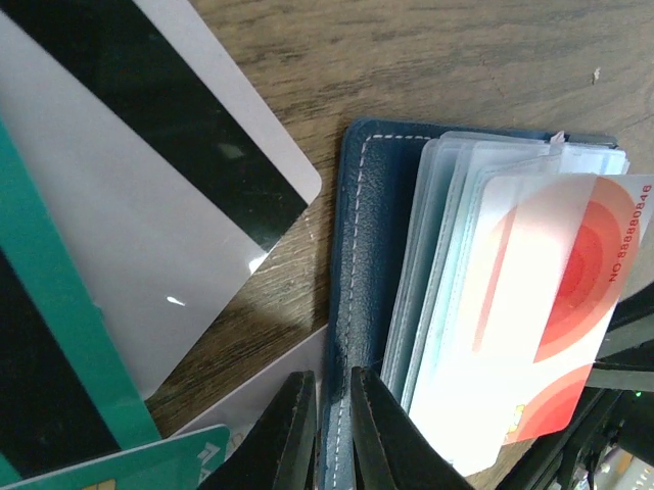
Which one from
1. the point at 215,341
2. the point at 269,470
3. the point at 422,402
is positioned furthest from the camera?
the point at 422,402

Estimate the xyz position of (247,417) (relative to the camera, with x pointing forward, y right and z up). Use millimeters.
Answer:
(88, -18, -37)

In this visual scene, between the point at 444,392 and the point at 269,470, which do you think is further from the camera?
the point at 444,392

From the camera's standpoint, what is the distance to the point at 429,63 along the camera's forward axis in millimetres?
91

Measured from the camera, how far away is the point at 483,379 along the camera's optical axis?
103mm

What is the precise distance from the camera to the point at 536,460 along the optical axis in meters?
0.283

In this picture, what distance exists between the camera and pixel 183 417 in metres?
0.078

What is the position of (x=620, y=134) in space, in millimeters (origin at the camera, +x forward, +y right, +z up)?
(184, 135, 53)

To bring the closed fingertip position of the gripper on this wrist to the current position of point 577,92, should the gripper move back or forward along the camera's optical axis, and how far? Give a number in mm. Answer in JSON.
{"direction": "forward", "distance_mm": 47}

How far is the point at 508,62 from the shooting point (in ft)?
0.361

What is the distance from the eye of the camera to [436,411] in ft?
0.333

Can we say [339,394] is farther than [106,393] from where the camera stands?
Yes

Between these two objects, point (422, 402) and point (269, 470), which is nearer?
point (269, 470)

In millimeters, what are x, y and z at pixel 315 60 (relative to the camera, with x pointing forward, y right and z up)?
(72, -3, 34)

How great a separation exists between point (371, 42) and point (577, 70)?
0.327 feet

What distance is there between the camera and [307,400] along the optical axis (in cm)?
8.0

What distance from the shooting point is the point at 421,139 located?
0.294 ft

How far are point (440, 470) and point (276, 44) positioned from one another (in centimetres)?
7.0

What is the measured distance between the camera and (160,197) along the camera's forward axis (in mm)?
62

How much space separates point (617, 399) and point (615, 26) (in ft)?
1.109

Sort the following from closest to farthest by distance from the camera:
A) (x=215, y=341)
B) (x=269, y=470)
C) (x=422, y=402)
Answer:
(x=269, y=470), (x=215, y=341), (x=422, y=402)

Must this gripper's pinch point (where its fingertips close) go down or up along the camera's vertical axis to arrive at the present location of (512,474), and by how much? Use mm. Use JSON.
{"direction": "down", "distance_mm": 119}

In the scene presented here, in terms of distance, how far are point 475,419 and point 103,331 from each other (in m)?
0.095

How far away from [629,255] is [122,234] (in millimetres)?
118

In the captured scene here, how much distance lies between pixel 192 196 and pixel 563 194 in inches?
3.07

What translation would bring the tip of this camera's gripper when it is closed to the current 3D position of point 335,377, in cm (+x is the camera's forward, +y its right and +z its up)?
(0.1, 0.0, 0.4)

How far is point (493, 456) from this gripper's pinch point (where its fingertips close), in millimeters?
62
